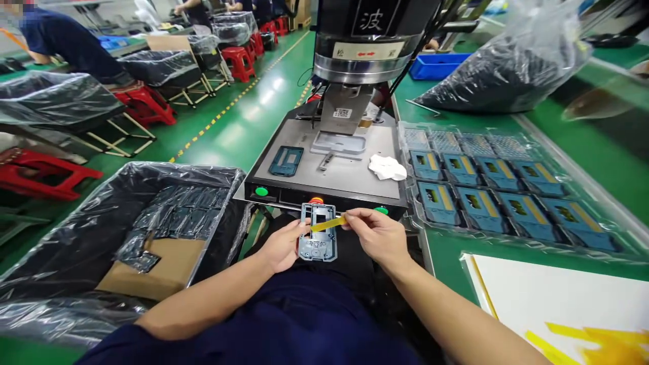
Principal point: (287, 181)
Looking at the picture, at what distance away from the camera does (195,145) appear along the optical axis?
1.842 meters

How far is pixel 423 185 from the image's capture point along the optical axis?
40.3cm

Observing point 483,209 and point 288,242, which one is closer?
point 288,242

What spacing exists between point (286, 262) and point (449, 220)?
367 millimetres

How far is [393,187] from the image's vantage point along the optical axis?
39.4 cm

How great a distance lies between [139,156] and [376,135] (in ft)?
7.168

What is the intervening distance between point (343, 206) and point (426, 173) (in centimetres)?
26.7

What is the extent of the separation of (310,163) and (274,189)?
0.464 feet

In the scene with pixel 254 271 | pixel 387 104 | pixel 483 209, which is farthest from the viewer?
pixel 387 104

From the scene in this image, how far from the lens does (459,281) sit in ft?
1.000

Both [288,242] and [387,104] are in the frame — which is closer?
[288,242]

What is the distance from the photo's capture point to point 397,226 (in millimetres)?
237

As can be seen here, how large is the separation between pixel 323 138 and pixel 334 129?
0.109 meters

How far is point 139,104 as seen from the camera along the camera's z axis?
193.9 cm

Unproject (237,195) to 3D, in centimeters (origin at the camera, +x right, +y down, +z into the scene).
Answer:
(-15.2, 5.7, 48.1)

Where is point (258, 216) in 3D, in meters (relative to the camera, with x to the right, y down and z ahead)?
(-0.200, 0.312, 1.062)

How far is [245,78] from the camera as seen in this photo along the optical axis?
8.468 feet

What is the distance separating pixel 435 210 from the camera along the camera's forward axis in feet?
1.182

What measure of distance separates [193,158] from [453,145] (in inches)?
84.74

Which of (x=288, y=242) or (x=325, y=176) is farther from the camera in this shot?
(x=325, y=176)

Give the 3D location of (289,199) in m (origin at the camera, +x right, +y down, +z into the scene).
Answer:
(0.004, 0.066, 0.440)

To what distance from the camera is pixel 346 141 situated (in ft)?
1.583

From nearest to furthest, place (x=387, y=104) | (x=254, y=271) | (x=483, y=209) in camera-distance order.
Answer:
(x=254, y=271), (x=483, y=209), (x=387, y=104)
